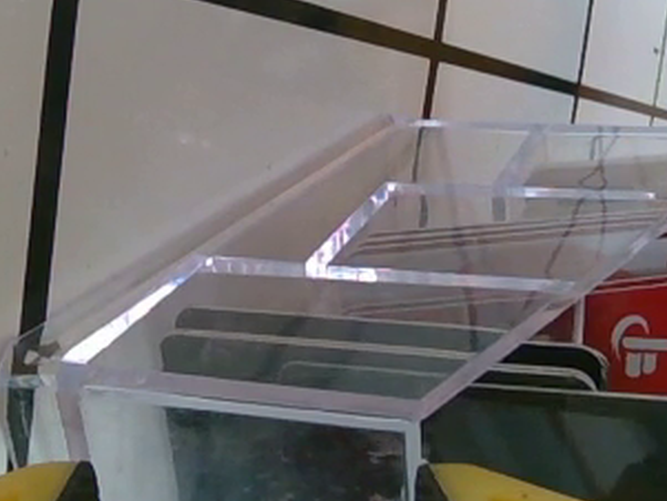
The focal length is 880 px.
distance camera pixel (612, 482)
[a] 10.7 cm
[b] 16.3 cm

a

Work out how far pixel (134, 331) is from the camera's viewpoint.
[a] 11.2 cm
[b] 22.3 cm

a

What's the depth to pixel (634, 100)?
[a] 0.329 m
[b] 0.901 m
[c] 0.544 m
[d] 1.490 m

a

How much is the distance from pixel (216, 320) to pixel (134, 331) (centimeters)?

1.1 cm

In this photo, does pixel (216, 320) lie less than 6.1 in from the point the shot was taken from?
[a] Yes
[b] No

a

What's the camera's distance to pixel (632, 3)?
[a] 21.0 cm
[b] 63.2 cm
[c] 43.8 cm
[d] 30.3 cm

d

